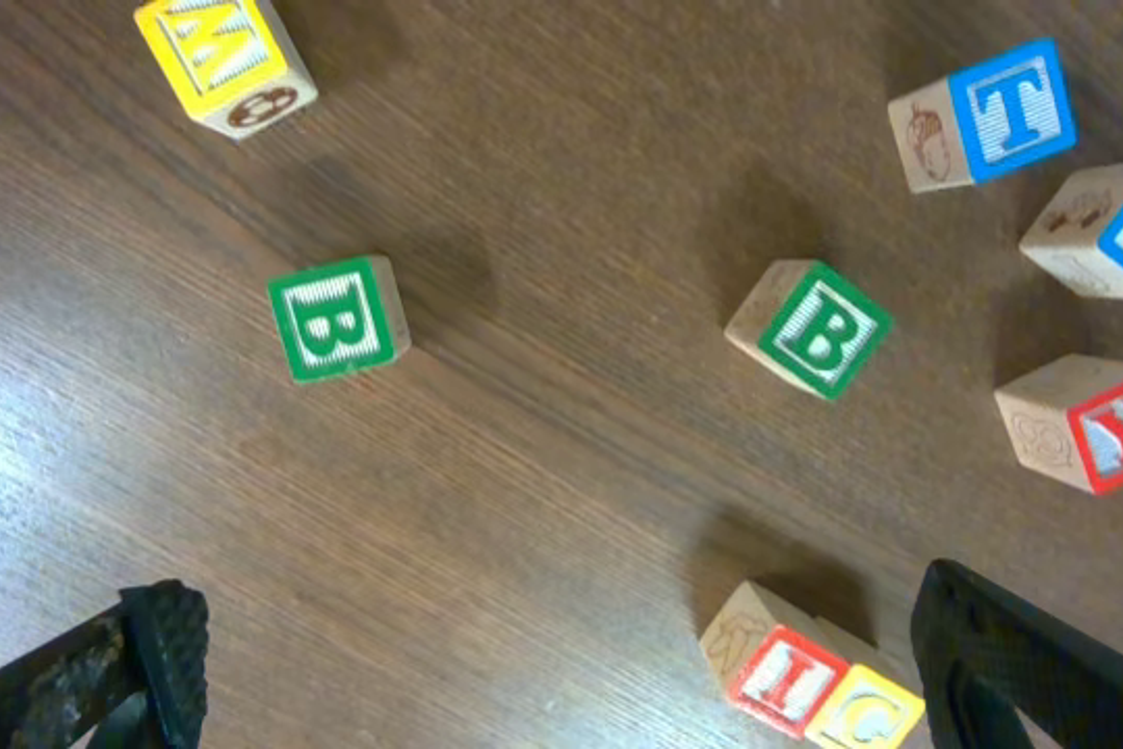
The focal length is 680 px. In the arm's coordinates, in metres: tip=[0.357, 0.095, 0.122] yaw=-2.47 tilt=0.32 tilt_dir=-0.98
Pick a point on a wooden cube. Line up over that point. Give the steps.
Wooden cube: at (1113, 240)
Where the gripper would land: (525, 422)
Offset right in the picture ≈ 0.168 m
Offset up in the picture ≈ 0.060 m
Picture right, in the arm's axes = (cos(yaw), sin(yaw)) = (cos(-2.47), sin(-2.47)) = (-0.783, -0.622)
Picture up, in the arm's axes = (-sin(yaw), cos(yaw)) = (0.622, -0.783)
Move = offset right * picture right + offset up * picture up = 0.168 * (-0.783, -0.622) + 0.060 * (0.622, -0.783) = (-0.094, -0.151) m
New position = tip + move = (0.357, 0.095) + (-0.094, -0.151) = (0.263, -0.056) m
Length of the move = sqrt((-0.094)^2 + (-0.151)^2) = 0.178 m
Already lined up (within 0.02 m)? 0.178 >= 0.02, so no
